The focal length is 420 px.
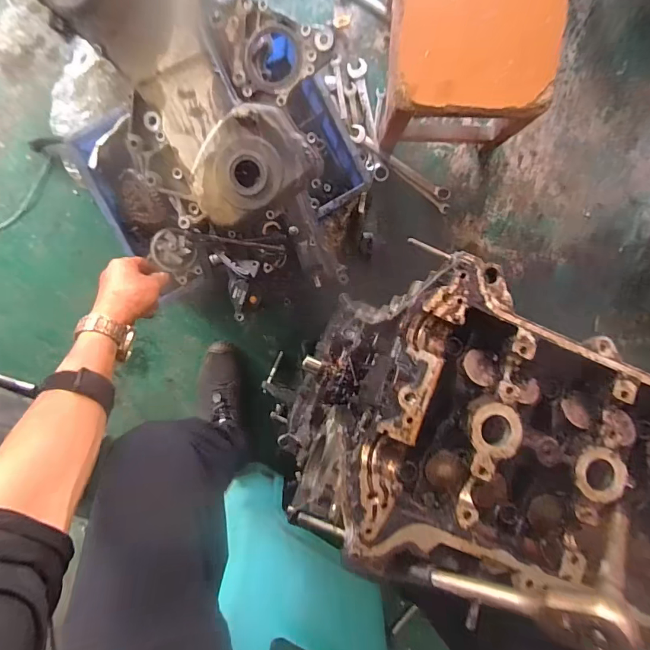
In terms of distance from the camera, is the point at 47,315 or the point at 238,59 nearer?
the point at 238,59

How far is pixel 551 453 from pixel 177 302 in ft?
2.30

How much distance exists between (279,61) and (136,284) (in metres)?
0.51

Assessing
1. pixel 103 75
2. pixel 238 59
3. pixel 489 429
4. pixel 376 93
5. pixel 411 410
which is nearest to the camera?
pixel 411 410

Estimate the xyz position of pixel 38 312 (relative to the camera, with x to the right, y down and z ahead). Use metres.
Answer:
(-0.570, -0.025, 0.805)

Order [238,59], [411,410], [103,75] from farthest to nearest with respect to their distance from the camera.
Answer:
[103,75] → [238,59] → [411,410]

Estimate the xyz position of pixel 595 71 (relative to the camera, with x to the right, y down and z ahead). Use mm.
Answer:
(510, -481, 792)

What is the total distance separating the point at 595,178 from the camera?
82.8cm

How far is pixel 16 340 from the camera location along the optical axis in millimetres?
815

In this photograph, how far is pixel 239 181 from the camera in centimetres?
59.0

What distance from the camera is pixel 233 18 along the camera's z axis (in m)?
0.54

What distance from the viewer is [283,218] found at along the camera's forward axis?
2.066 ft

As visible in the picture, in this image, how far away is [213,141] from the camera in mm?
570

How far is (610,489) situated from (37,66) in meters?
1.04

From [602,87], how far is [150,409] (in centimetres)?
107.8

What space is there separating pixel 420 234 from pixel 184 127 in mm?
481

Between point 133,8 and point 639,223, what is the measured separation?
0.94 m

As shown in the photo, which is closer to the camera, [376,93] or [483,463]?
[483,463]

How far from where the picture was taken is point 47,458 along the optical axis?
1.040 ft

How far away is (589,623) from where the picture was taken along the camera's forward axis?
237 mm

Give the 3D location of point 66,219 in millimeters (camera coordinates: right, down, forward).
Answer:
(-500, -204, 777)

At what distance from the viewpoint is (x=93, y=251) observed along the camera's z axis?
0.79 metres

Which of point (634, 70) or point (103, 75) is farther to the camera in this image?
point (634, 70)
